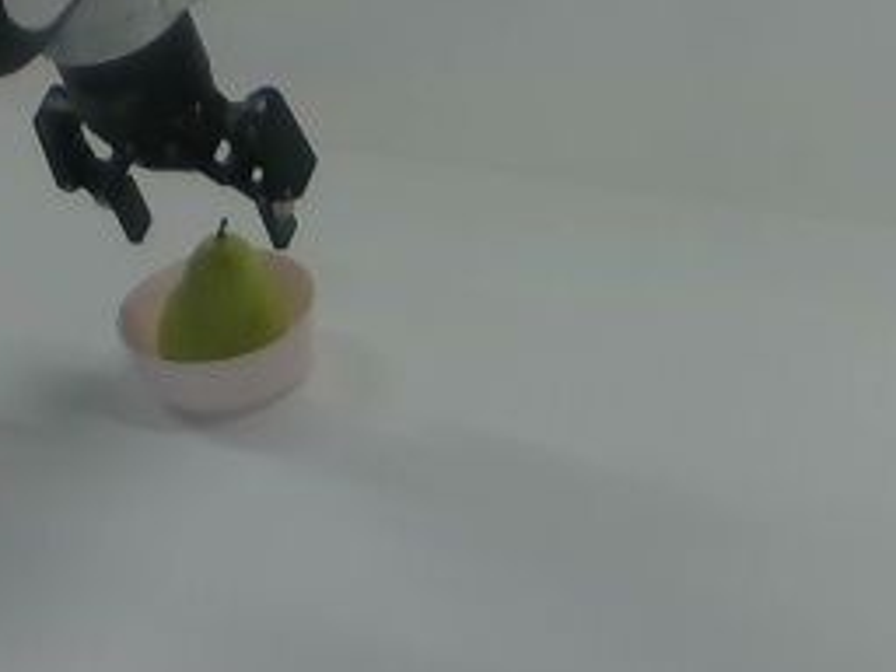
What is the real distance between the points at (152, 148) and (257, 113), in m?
0.073
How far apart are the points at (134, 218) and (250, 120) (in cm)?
13.9
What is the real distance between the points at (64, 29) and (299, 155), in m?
0.160
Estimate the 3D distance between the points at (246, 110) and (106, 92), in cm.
7.6
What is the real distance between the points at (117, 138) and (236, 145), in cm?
6.4
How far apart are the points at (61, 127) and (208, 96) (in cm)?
9.6
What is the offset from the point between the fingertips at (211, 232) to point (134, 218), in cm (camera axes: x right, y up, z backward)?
-4.4, 0.8, -0.5
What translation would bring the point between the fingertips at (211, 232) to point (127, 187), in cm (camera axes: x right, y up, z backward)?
-4.7, 2.6, 0.4
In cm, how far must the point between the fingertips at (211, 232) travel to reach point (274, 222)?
5.5
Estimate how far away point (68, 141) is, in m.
1.170
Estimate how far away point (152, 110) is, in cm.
109.2
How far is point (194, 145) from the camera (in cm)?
113.1
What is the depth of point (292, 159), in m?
1.149
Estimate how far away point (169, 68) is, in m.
1.084
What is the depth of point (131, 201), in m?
1.207
